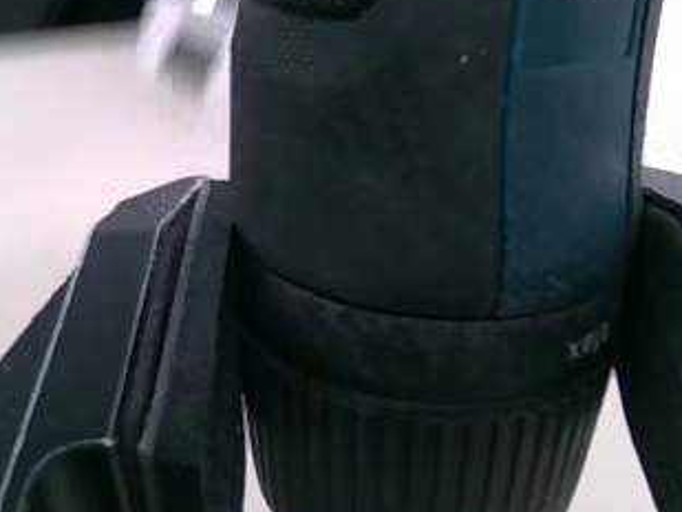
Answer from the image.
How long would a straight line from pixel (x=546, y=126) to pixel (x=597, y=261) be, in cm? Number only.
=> 1.4
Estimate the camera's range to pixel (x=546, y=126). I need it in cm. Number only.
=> 6.6
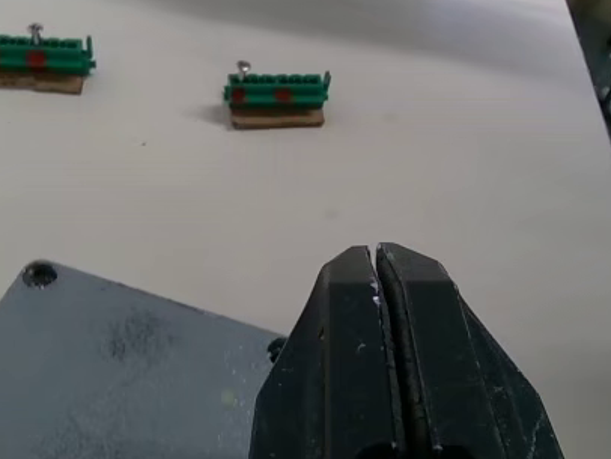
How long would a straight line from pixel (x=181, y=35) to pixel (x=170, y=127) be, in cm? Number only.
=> 6.9
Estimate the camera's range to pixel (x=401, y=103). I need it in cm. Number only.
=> 30.8
